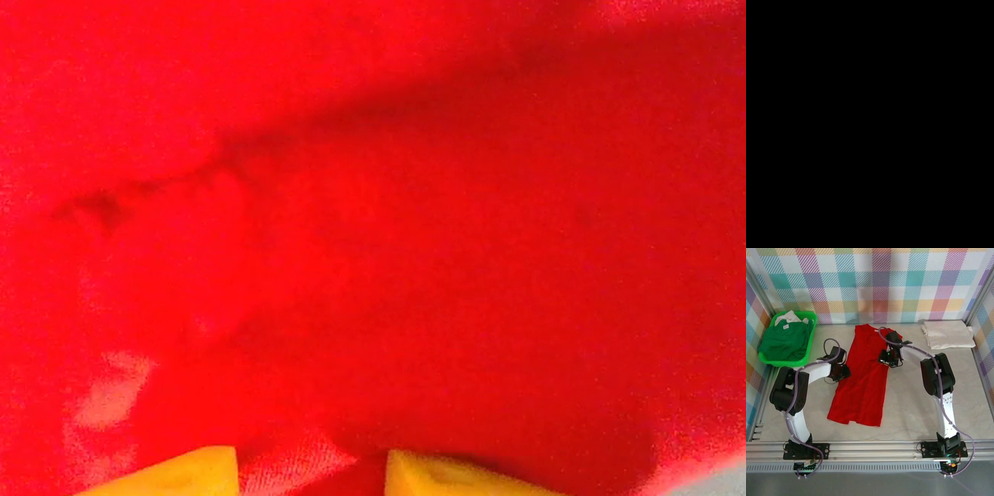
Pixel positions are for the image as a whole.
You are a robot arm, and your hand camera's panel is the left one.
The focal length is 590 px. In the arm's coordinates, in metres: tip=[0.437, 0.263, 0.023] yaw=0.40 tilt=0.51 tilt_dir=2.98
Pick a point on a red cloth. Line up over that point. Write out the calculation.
Red cloth: pixel (354, 121)
Spot straight below the gripper: (311, 475)
Error right in the picture ≈ 0.005 m
Error up in the picture ≈ 0.055 m
Picture right, in the arm's axes = (cos(yaw), sin(yaw)) = (cos(0.40), sin(0.40)) = (0.921, 0.389)
Picture up, in the arm's axes = (-sin(yaw), cos(yaw)) = (-0.389, 0.921)
Move = error right × picture right + error up × picture up = 0.005 × (0.921, 0.389) + 0.055 × (-0.389, 0.921) = (-0.017, 0.053) m
New position = tip + move = (0.437, 0.263) + (-0.017, 0.053) = (0.420, 0.316) m
Distance to move = √((-0.017)² + 0.053²) = 0.056 m
Lined up before moving (within 0.02 m)? 0.056 ≥ 0.02, so no
